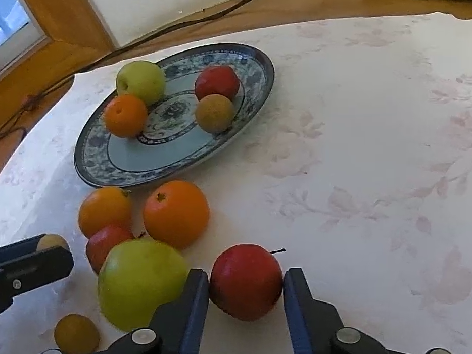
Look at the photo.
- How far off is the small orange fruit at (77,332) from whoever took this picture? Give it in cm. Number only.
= 13.2
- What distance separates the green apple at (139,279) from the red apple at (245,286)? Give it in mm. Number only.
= 43
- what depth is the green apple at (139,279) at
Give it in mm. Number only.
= 118
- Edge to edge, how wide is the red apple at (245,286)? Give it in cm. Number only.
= 2.9
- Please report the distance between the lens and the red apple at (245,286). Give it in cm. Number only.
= 11.3
